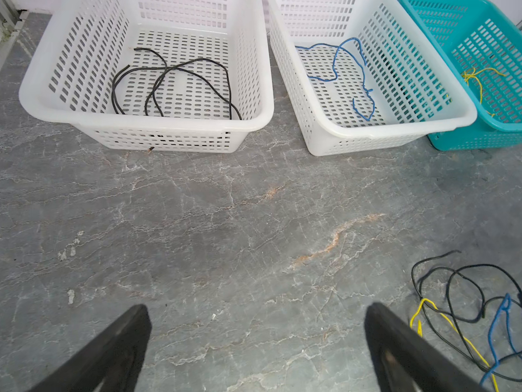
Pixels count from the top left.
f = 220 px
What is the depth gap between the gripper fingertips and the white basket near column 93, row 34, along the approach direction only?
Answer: About 32.1 cm along the axis.
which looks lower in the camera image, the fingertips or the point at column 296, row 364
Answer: In the camera image, the point at column 296, row 364 appears lower than the fingertips.
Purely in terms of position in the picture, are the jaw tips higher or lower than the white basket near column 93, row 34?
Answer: In the picture, the jaw tips appear lower than the white basket near column 93, row 34.
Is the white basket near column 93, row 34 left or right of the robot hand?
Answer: The white basket near column 93, row 34? left.
